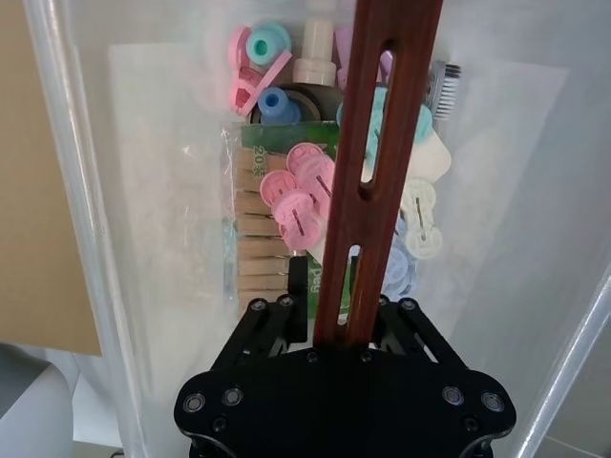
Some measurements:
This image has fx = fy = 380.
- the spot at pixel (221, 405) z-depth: 10.6 centimeters
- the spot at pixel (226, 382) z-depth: 11.4 centimeters
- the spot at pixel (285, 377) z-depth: 11.6 centimeters
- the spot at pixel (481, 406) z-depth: 10.6 centimeters
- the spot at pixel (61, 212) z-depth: 35.6 centimeters
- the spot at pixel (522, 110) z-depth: 24.7 centimeters
